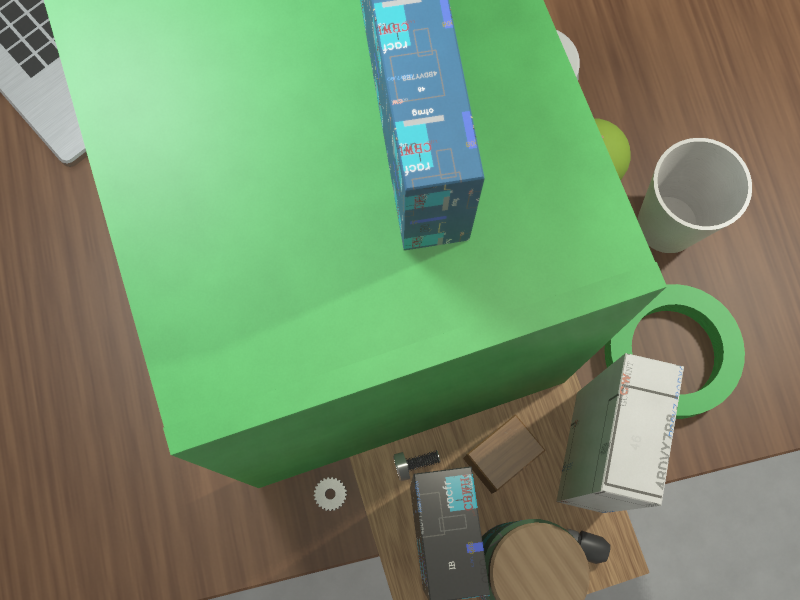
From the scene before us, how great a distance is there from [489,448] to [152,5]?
0.41 meters

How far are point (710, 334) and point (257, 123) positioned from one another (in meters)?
0.46

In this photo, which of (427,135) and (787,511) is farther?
(787,511)

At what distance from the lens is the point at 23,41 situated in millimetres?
859

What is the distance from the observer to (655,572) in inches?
58.86

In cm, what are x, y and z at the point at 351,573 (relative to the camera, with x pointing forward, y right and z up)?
(149.3, -7.7, -43.2)

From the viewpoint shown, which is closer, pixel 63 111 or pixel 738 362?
pixel 738 362

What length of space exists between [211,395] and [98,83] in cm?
18.7

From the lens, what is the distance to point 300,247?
49.8cm

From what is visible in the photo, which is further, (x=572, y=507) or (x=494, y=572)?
(x=572, y=507)

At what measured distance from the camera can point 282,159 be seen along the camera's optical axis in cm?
51.0

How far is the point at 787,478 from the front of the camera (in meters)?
1.53

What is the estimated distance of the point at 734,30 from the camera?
87.9 cm

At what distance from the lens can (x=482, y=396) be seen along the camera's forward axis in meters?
0.69

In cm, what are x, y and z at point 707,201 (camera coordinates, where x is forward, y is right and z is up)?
(80.3, 26.2, 8.4)

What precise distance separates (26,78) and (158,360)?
1.584 ft

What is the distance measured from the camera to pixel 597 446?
25.52 inches

